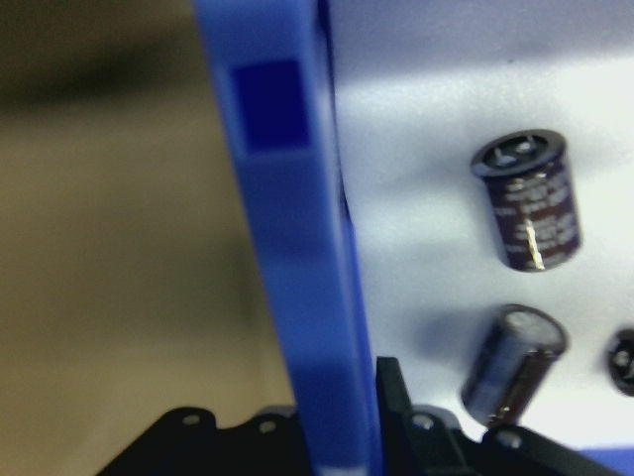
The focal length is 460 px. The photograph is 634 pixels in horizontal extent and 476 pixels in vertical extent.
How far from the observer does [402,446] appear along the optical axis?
0.101 meters

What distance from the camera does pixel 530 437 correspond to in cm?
10.1

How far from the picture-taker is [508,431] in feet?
0.336

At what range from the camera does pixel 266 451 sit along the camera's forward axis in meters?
0.101

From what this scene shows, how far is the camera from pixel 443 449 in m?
0.098
